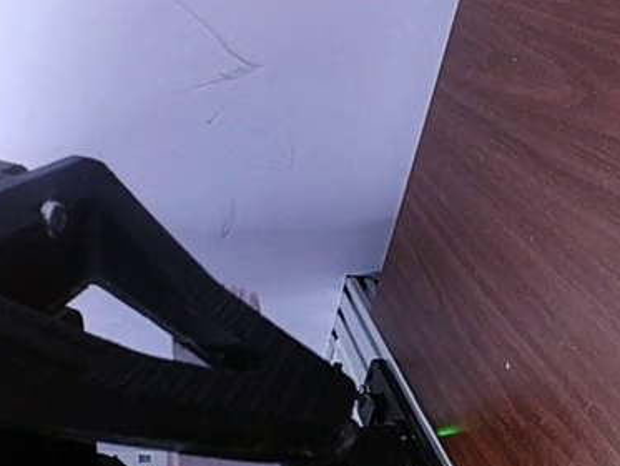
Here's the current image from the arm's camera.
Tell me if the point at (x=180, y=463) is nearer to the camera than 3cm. no
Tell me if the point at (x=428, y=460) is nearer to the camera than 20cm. no
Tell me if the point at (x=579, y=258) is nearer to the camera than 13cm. no
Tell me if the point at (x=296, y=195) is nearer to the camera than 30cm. no
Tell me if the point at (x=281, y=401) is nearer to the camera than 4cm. no
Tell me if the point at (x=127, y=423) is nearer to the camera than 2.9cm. no
